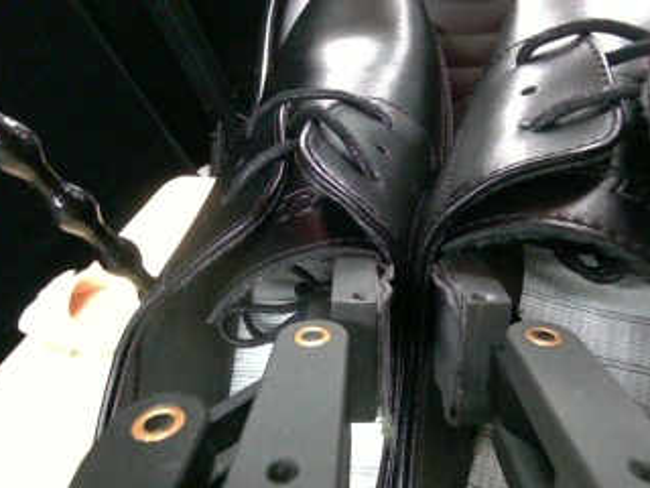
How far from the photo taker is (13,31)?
89.7cm

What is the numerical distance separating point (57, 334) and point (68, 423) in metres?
0.092

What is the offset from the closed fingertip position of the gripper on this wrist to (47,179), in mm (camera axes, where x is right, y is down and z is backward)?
(-115, -29, -50)

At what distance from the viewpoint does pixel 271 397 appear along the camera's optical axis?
63 millimetres

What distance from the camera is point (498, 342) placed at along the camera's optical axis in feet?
0.269

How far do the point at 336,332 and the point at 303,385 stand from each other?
0.013m

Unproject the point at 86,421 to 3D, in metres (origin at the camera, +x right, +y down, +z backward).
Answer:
(-0.186, 0.140, -0.364)

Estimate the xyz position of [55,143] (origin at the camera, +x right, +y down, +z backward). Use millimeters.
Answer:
(-562, -212, -979)

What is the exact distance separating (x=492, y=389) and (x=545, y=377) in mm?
17

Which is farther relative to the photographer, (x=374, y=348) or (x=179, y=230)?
(x=179, y=230)

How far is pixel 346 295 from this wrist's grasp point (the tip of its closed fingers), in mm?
30

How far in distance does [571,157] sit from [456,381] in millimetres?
49

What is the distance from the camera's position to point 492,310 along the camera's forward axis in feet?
0.262

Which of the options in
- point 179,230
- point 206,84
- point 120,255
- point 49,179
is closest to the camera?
point 49,179

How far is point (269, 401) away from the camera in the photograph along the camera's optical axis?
62mm

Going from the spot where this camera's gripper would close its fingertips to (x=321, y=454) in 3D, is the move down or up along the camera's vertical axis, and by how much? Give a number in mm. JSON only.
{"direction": "down", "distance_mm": 19}

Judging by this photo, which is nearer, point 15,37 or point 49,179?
point 49,179

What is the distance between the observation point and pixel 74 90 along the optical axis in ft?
3.275

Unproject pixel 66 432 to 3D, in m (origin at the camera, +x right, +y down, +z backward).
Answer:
(-0.202, 0.148, -0.365)

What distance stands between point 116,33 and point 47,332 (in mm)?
872

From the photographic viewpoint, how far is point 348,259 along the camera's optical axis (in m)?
0.096

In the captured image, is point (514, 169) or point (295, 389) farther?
point (514, 169)

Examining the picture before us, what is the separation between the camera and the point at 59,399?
1.280 ft

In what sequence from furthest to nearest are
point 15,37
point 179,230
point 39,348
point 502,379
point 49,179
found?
point 15,37, point 179,230, point 39,348, point 49,179, point 502,379

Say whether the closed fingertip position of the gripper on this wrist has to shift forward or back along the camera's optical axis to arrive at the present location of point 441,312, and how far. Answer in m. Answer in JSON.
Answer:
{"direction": "back", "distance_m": 0.023}

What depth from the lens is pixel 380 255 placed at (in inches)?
3.79

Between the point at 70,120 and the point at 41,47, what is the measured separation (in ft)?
0.475
